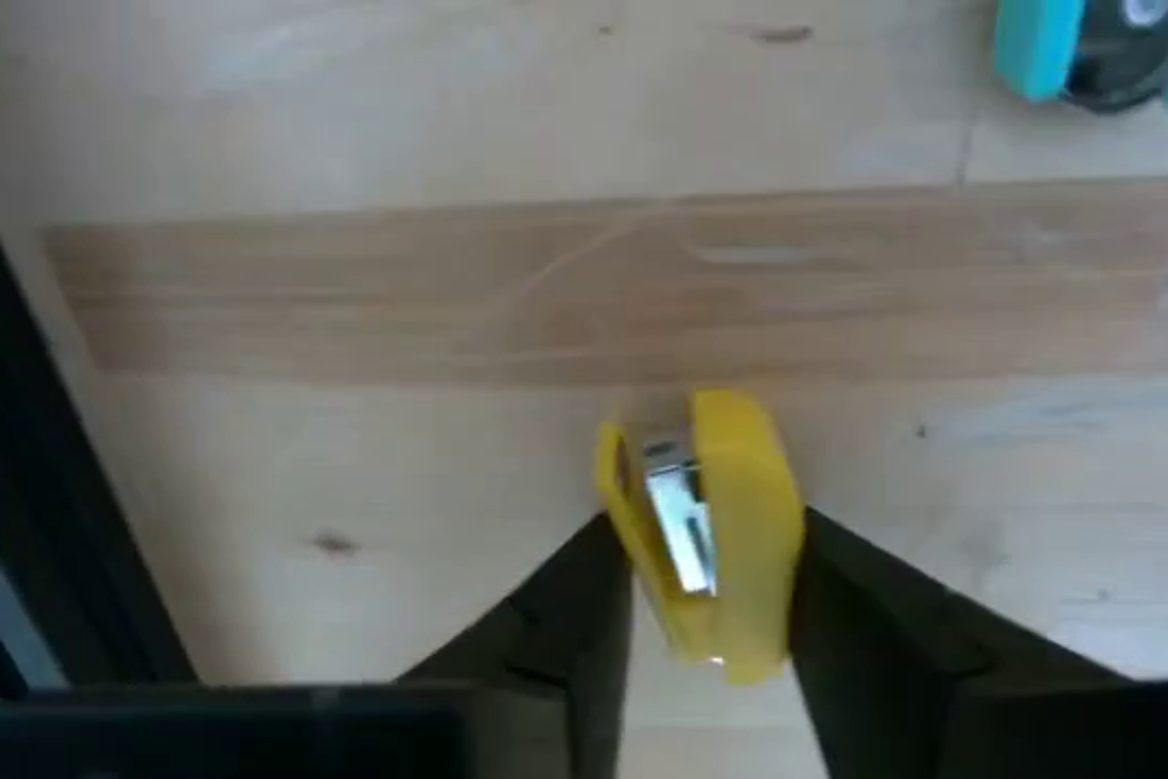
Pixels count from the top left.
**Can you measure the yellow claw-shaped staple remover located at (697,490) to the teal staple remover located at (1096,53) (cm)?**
approx. 6.1 cm

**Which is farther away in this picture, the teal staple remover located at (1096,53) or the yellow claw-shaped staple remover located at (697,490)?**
the yellow claw-shaped staple remover

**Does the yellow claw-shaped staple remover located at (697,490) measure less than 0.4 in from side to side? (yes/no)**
no

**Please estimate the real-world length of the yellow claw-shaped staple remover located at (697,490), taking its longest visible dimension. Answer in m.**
approx. 0.034 m

